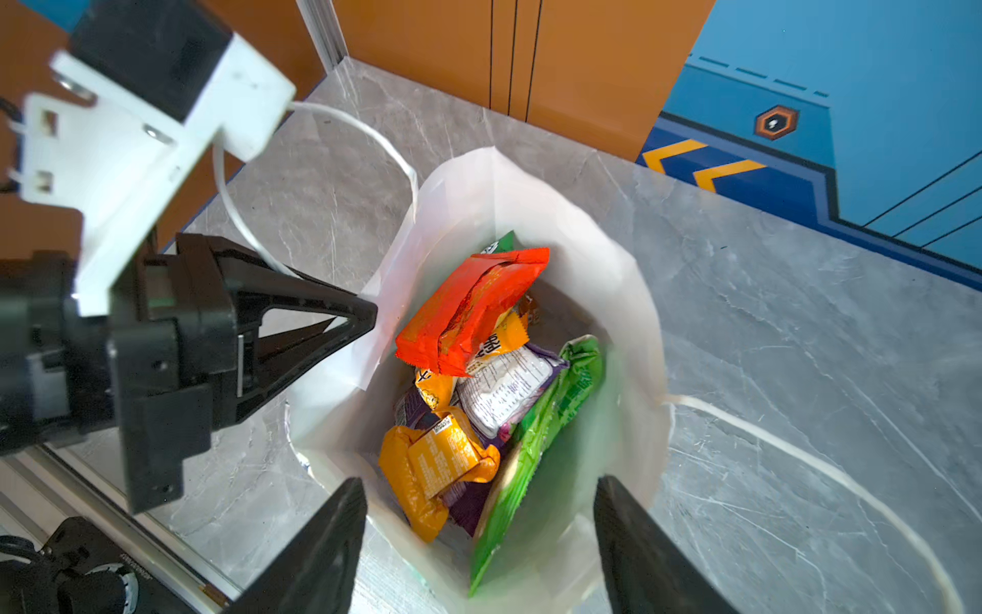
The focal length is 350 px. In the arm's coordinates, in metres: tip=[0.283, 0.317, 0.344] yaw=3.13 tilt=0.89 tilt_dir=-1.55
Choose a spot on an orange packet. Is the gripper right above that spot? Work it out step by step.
Orange packet: pixel (441, 467)
Spot straight below the gripper: (484, 478)
Gap right in the picture ≈ -0.026 m
Gap up in the picture ≈ 0.006 m
Picture right, in the arm's axes = (cos(yaw), sin(yaw)) = (cos(3.13), sin(3.13)) = (-1.000, 0.012)
Picture up, in the arm's axes = (-sin(yaw), cos(yaw)) = (-0.012, -1.000)
Move = gap right × picture right + gap up × picture up = -0.026 × (-1.000, 0.012) + 0.006 × (-0.012, -1.000) = (0.026, -0.006) m
Goal = tip + move = (0.283, 0.317) + (0.026, -0.006) = (0.309, 0.311) m
Length of the move = √(0.026² + (-0.006)²) = 0.027 m
Lined up (within 0.02 m)? 0.027 ≥ 0.02, so no
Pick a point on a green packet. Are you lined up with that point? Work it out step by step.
Green packet: pixel (553, 420)
Spot straight below the gripper: (484, 478)
Gap right in the picture ≈ 0.046 m
Gap up in the picture ≈ 0.032 m
Picture right, in the arm's axes = (cos(yaw), sin(yaw)) = (cos(3.13), sin(3.13)) = (-1.000, 0.012)
Picture up, in the arm's axes = (-sin(yaw), cos(yaw)) = (-0.012, -1.000)
Move = gap right × picture right + gap up × picture up = 0.046 × (-1.000, 0.012) + 0.032 × (-0.012, -1.000) = (-0.046, -0.031) m
Goal = tip + move = (0.283, 0.317) + (-0.046, -0.031) = (0.237, 0.286) m
Length of the move = √((-0.046)² + (-0.031)²) = 0.055 m
Lined up (within 0.02 m)? 0.055 ≥ 0.02, so no
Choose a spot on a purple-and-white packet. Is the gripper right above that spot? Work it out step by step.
Purple-and-white packet: pixel (505, 393)
Spot straight below the gripper: (484, 478)
Gap right in the picture ≈ 0.014 m
Gap up in the picture ≈ 0.046 m
Picture right, in the arm's axes = (cos(yaw), sin(yaw)) = (cos(3.13), sin(3.13)) = (-1.000, 0.012)
Picture up, in the arm's axes = (-sin(yaw), cos(yaw)) = (-0.012, -1.000)
Move = gap right × picture right + gap up × picture up = 0.014 × (-1.000, 0.012) + 0.046 × (-0.012, -1.000) = (-0.015, -0.046) m
Goal = tip + move = (0.283, 0.317) + (-0.015, -0.046) = (0.268, 0.271) m
Length of the move = √((-0.015)² + (-0.046)²) = 0.048 m
Lined up (within 0.02 m)? 0.048 ≥ 0.02, so no
